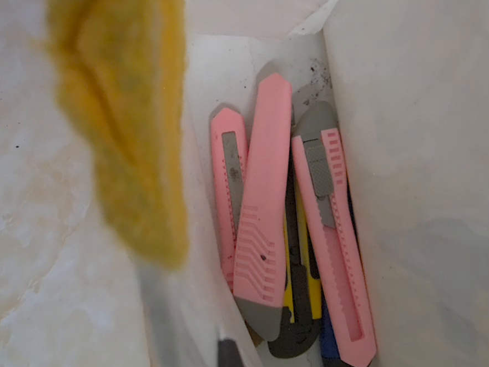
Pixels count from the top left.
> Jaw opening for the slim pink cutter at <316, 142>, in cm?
Something like 2.8 centimeters.
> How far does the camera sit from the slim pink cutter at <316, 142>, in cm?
Estimated at 25.9 centimeters.
